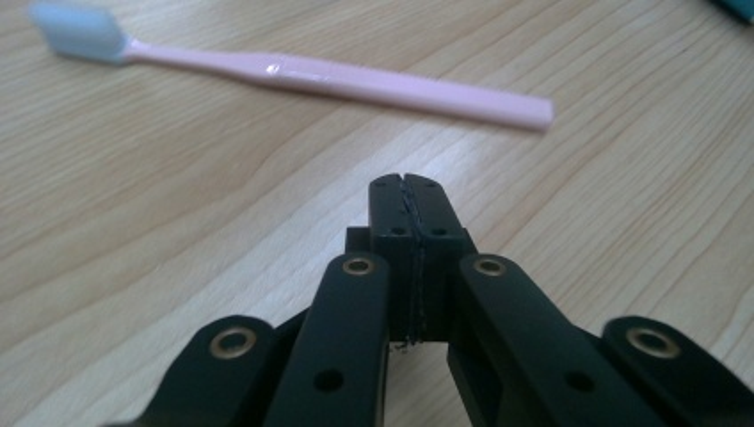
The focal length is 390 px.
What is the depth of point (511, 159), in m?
0.145
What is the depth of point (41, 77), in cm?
13.6
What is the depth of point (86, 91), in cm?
13.6
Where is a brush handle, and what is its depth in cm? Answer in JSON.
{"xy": [299, 73], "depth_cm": 14.5}
